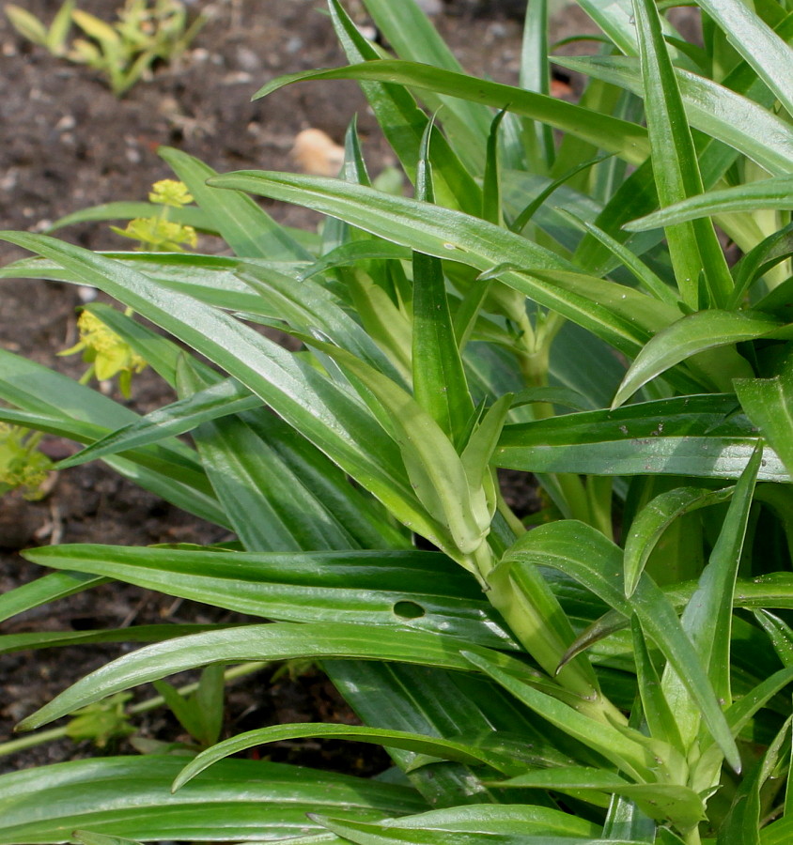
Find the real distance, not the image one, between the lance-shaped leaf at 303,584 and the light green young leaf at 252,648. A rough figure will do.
0.04 m

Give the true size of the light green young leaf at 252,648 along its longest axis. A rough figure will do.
0.13 m

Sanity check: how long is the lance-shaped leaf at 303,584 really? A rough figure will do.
0.15 m

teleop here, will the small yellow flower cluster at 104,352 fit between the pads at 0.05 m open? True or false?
true

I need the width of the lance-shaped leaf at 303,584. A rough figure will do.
0.03 m

